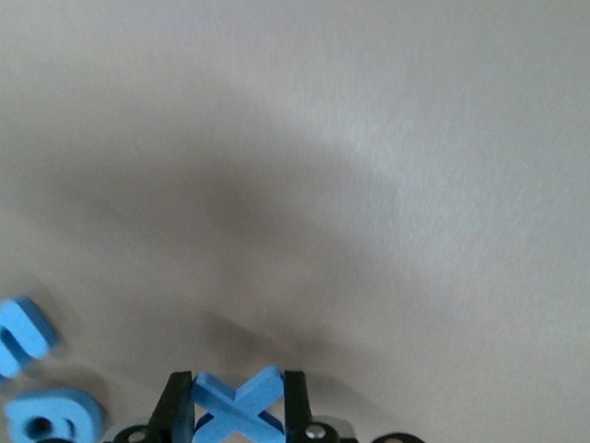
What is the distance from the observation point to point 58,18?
152 millimetres

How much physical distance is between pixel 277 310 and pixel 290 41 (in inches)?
3.69

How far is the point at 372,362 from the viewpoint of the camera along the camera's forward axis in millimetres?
169

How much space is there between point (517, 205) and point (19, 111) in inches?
7.02

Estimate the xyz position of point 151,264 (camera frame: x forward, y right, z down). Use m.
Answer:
(0.164, -0.053, 0.016)

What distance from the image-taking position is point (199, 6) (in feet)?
0.50

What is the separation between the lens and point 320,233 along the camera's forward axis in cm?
16.3

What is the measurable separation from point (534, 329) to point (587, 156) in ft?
0.21

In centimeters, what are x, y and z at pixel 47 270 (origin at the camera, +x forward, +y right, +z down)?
(16.4, -9.3, 1.8)

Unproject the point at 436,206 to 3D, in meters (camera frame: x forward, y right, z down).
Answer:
(0.162, 0.049, -0.005)

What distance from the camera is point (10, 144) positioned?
0.16m

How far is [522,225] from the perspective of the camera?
163 mm

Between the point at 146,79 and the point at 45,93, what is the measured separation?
0.04 meters

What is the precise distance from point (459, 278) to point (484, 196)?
0.099 feet

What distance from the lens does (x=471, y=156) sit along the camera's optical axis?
0.523ft

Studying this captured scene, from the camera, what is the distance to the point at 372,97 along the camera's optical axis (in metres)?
0.16

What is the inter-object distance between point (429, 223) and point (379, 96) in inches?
1.86

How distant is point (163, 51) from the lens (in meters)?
0.15
